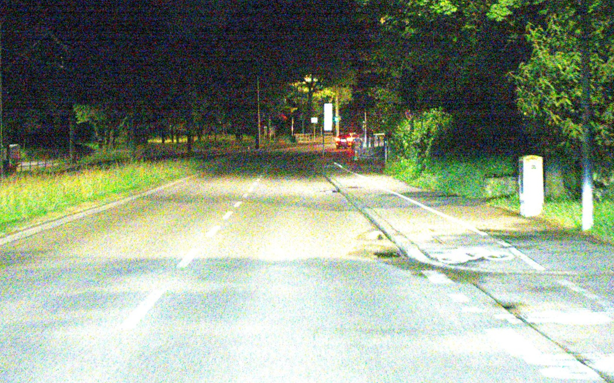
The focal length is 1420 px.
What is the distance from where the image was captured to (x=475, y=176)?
4068cm

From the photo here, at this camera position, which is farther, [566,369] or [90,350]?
[90,350]

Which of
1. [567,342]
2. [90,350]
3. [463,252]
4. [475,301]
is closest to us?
[90,350]

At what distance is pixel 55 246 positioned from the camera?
20743 mm

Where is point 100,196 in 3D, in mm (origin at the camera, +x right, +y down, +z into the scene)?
(-5028, 127, 34719)

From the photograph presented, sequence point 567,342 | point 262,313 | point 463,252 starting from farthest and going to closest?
point 463,252 → point 262,313 → point 567,342

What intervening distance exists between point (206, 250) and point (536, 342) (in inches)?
368

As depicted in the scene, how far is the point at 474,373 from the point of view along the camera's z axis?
31.4 feet

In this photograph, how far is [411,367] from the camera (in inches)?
385

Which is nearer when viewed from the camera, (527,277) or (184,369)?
(184,369)

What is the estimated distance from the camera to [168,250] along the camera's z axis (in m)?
20.0

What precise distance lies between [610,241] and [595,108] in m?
7.26

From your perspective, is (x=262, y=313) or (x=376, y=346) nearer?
(x=376, y=346)

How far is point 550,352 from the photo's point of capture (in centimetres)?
1061

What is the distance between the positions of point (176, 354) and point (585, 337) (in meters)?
3.36

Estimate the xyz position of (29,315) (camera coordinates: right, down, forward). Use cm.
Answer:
(-245, 109, 1256)

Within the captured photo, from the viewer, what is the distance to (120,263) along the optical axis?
17746 mm

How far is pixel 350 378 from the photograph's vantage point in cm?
940

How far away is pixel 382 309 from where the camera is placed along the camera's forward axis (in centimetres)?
1347

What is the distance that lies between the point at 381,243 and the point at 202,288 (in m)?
7.20

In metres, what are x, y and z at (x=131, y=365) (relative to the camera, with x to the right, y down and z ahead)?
(-1.20, 1.19, 9.79)

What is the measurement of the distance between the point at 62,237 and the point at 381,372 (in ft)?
43.9

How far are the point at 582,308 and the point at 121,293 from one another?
4.59 meters
